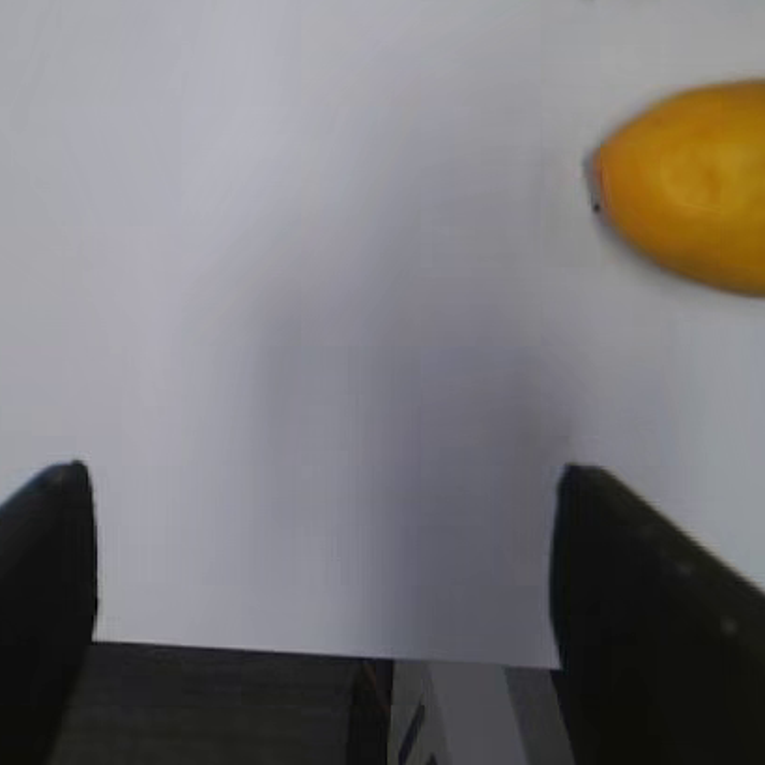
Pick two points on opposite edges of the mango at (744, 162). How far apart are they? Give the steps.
Physical span ≈ 5.6 cm
Edges: (740, 80), (753, 295)
Span in the image = √((753 - 740)² + (295 - 80)²) = 215 px
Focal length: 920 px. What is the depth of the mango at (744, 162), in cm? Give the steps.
Depth = focal length × physical span / span in the image = 920 × 5.6 / 215 = 24.0 cm
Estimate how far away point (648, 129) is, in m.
0.244
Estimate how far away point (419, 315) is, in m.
0.283
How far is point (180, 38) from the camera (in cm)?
27.6
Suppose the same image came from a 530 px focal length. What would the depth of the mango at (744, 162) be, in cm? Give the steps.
Depth = focal length × physical span / span in the image = 530 × 5.6 / 215 = 13.8 cm
